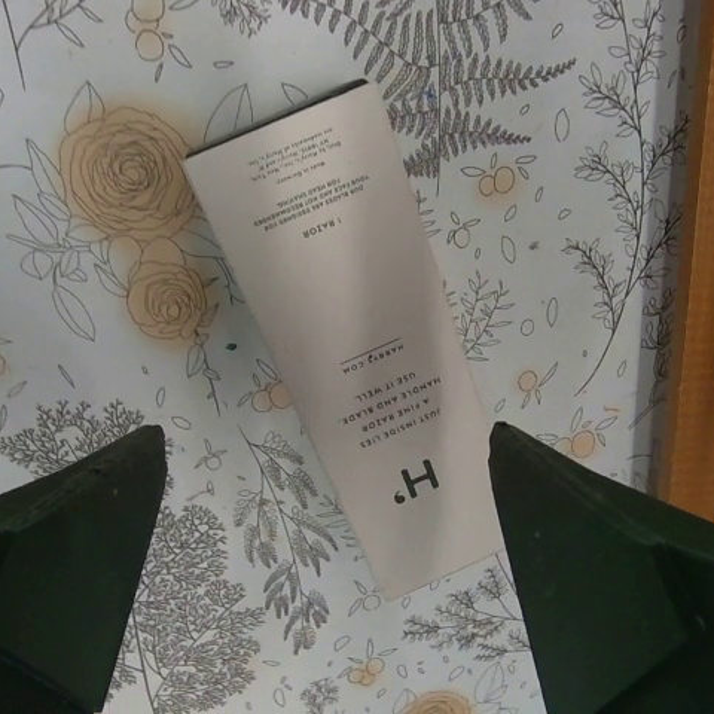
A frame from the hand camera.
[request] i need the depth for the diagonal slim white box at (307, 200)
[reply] The camera is 16.0 cm from the diagonal slim white box at (307, 200).
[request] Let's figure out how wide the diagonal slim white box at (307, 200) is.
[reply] Maybe 5.4 cm.
